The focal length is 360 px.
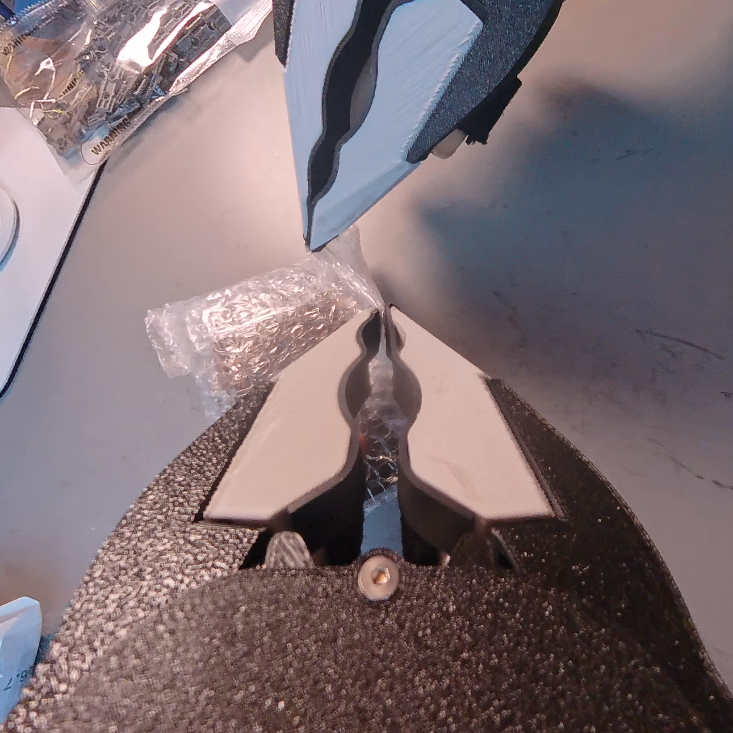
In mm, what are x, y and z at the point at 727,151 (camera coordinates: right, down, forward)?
(175, -104, 157)

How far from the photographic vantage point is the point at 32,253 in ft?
0.85

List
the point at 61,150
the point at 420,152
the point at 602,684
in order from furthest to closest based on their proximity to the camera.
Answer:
the point at 61,150
the point at 420,152
the point at 602,684

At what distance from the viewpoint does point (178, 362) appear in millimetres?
182

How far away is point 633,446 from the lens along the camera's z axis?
14.9 centimetres

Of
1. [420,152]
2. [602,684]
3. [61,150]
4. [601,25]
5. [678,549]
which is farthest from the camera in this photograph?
[61,150]

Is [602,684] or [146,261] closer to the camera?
[602,684]

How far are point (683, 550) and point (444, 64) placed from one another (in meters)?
0.20

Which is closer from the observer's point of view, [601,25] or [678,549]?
[678,549]

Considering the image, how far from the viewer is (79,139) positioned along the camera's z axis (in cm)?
25.8

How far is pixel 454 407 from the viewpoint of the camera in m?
0.09

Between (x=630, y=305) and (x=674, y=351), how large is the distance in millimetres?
27

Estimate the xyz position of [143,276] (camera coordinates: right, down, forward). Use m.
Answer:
(-0.140, -0.058, 0.236)

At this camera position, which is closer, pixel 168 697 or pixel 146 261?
pixel 168 697

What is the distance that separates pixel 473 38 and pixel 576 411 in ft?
0.47

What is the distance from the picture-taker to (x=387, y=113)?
4.48 inches

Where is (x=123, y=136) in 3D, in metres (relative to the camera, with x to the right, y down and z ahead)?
(-0.164, -0.158, 0.251)

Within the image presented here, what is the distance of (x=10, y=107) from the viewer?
303 millimetres

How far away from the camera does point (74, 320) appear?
244 millimetres

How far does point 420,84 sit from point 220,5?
0.24m

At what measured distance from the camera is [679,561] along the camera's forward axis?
138 millimetres

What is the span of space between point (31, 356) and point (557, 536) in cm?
31.1

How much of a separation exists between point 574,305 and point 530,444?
0.12 metres
